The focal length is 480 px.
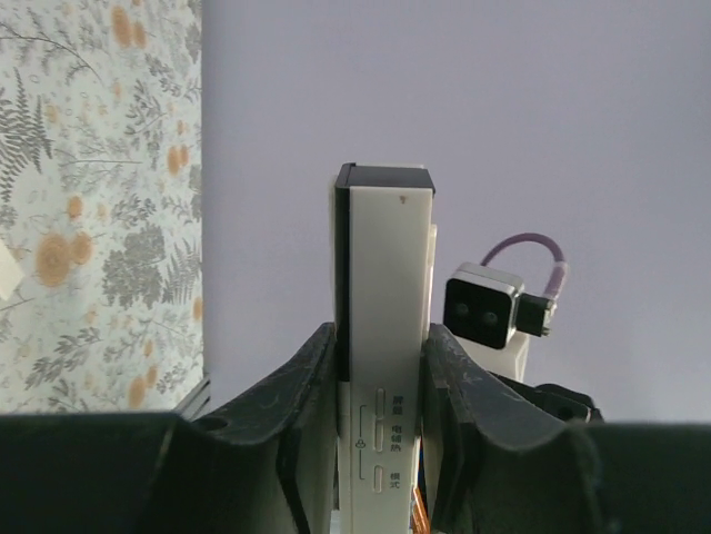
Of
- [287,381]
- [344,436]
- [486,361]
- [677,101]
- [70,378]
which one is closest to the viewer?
[287,381]

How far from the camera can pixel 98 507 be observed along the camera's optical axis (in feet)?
0.103

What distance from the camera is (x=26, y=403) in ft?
1.299

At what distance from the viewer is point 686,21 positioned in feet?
2.442

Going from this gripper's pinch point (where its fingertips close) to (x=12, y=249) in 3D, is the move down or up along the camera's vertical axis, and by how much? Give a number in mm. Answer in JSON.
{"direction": "up", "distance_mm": 33}

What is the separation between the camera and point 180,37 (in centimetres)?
68.0

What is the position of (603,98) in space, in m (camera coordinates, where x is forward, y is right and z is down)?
(0.766, 0.415, -0.282)

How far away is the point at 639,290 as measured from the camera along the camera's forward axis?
0.796m

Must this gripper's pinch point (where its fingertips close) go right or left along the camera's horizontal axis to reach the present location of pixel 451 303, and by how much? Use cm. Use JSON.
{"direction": "right", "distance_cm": 4.9}

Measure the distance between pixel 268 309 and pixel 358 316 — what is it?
2.402ft

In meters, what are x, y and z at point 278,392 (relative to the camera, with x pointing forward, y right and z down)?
(0.089, -0.014, 0.023)

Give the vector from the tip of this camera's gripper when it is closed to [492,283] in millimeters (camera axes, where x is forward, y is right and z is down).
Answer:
(126, 71, -11)

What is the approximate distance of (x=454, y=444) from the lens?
0.073 m

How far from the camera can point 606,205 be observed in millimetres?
784

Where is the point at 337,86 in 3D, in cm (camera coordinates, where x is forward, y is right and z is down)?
(78.6, -2.8, -29.4)

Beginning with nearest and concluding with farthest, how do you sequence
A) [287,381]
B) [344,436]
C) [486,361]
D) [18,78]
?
[287,381], [344,436], [486,361], [18,78]

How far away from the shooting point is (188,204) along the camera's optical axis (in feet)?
2.395

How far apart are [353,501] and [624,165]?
32.27 inches

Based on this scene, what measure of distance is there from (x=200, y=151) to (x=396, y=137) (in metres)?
0.313

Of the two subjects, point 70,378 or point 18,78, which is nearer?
point 18,78

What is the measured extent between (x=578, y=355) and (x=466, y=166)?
1.276 ft

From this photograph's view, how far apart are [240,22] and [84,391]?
0.599 metres

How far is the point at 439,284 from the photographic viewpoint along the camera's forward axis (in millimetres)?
815

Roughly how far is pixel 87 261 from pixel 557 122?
70.6cm

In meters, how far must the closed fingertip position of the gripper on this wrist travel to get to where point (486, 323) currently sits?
0.148

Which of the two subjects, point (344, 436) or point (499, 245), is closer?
point (344, 436)

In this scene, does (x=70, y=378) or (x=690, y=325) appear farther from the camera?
(x=690, y=325)
